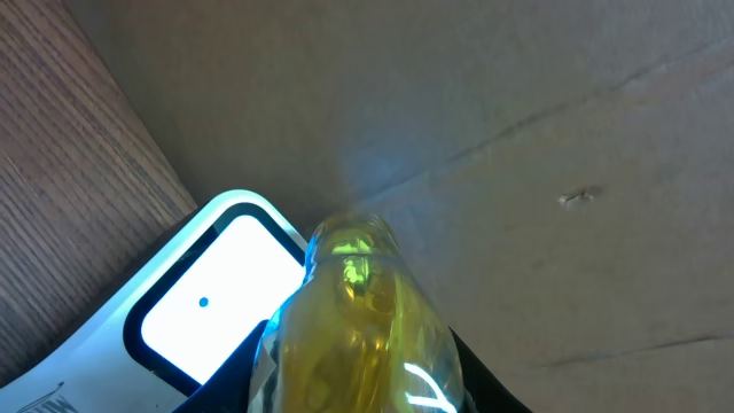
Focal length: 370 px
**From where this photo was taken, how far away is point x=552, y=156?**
Approx. 18.3 cm

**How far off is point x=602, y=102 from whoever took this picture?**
Approx. 16.8 cm

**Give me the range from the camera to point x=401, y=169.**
Approx. 21.6 cm

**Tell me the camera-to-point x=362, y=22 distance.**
Approx. 19.7 cm

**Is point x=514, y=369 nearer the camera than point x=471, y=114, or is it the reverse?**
Point x=471, y=114

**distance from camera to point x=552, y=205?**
Approx. 19.1 cm

